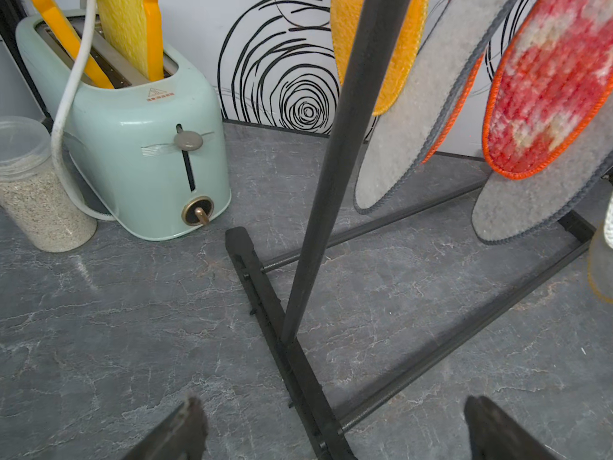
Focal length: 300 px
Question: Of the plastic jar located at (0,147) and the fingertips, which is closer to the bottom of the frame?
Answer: the fingertips

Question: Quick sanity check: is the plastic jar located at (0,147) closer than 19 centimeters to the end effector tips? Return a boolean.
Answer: false

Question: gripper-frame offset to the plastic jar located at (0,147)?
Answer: left 29.6 centimeters; up 3.4 centimeters; forward 21.2 centimeters

